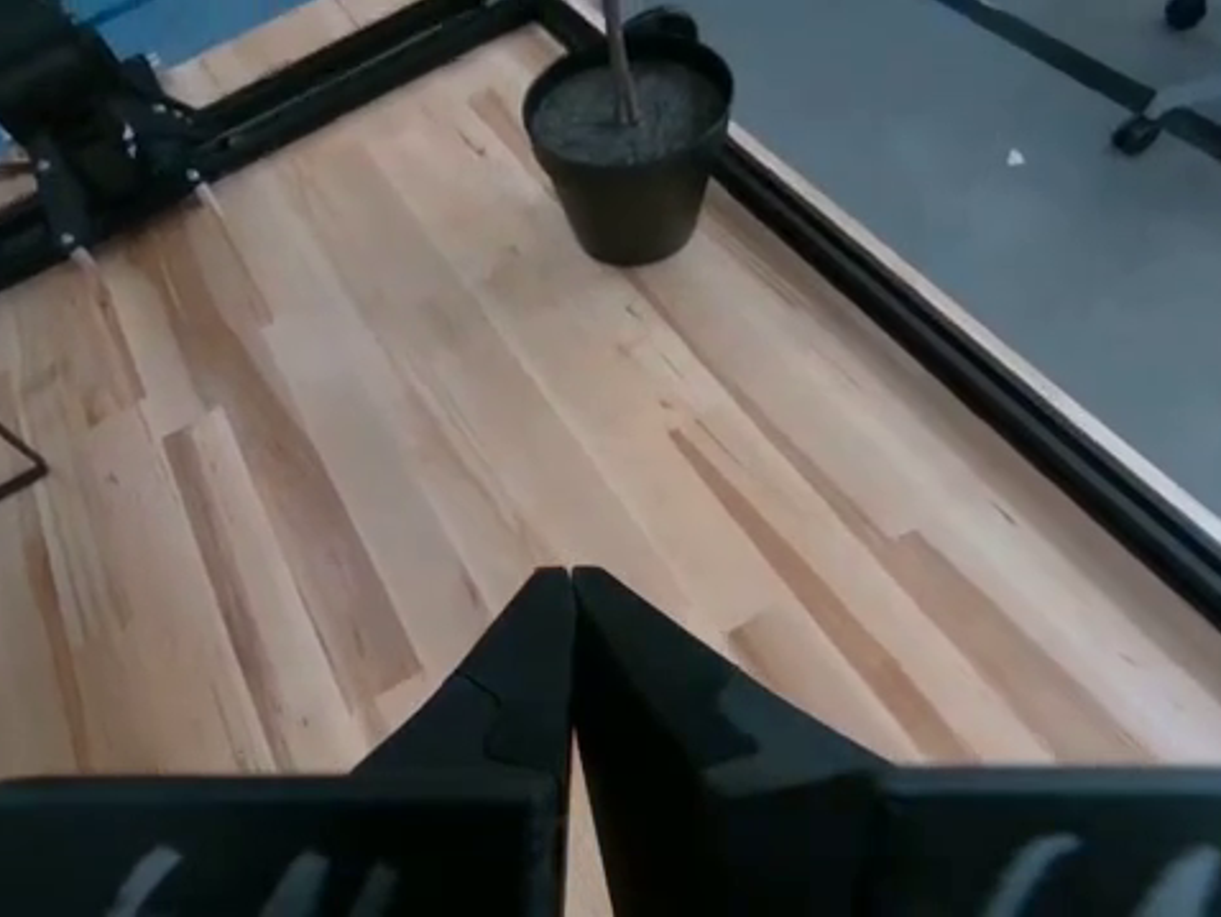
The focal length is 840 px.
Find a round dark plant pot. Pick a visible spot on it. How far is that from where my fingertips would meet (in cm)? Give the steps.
Where the fingertips would meet: pixel (581, 602), depth ≈ 10.9 cm
Round dark plant pot: pixel (627, 172), depth ≈ 47.0 cm
Ahead = object depth − fingertip depth = 47.0 − 10.9 = 36.1 cm
Right of the fingertips ≈ 6.1 cm
Down from the fingertips ≈ -18.1 cm
Total distance = √(ahead² + right² + down²) = √(36.1² + 6.1² + (-18.1)²) = 40.8 cm
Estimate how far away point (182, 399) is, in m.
0.569
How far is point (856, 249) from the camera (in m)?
0.504
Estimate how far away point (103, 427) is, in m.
0.570
